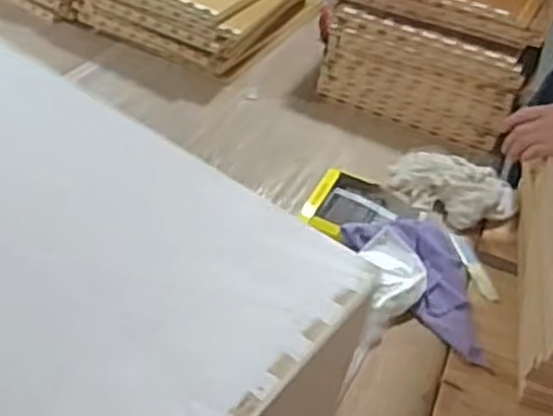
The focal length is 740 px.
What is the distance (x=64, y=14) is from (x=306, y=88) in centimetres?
42.9

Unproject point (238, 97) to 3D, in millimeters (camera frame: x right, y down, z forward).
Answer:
(-58, -170, 1123)

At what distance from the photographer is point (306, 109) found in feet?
3.684

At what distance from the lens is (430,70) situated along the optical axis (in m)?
1.061

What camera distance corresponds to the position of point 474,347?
32.77 inches

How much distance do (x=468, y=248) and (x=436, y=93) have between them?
9.88 inches

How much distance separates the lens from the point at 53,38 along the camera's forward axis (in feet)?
3.939

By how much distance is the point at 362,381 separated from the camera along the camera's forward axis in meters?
0.783

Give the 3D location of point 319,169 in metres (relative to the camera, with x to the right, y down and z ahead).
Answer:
(0.059, -0.053, 1.024)

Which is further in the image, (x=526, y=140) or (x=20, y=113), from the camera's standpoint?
(x=526, y=140)

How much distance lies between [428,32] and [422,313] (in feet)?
1.337

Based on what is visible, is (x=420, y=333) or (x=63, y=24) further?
(x=63, y=24)

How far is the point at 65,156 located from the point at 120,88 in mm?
569

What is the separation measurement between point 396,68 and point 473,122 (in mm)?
135

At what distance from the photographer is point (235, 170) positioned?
1.010 m

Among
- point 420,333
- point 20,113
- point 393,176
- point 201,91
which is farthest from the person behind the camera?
point 201,91

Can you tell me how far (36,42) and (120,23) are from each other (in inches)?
5.83

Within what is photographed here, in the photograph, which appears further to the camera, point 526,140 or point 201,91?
point 201,91

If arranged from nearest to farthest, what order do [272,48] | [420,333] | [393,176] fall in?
[420,333]
[393,176]
[272,48]

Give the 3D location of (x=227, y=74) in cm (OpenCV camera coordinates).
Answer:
(-7.7, -21.2, 115.7)

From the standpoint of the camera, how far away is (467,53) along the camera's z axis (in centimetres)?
102.3

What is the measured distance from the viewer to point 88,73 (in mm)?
1109

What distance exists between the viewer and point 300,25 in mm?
1329
